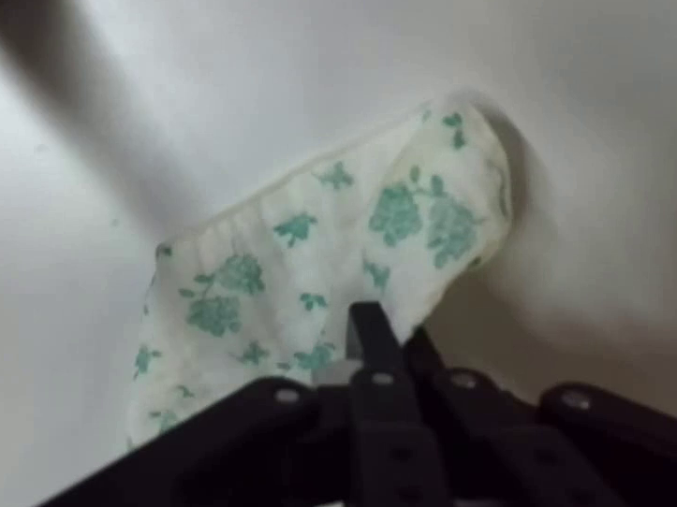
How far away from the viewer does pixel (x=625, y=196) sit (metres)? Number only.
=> 0.205
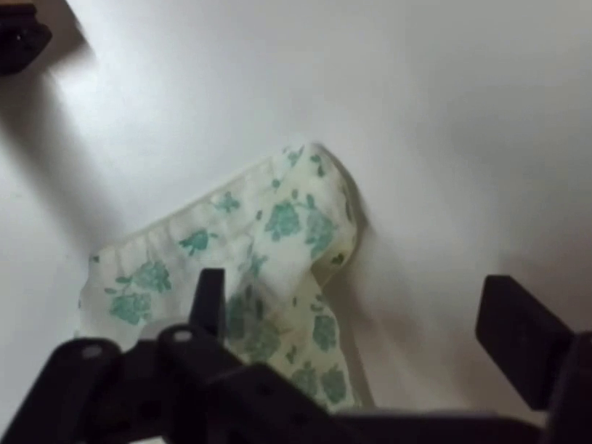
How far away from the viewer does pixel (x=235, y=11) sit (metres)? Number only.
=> 0.192
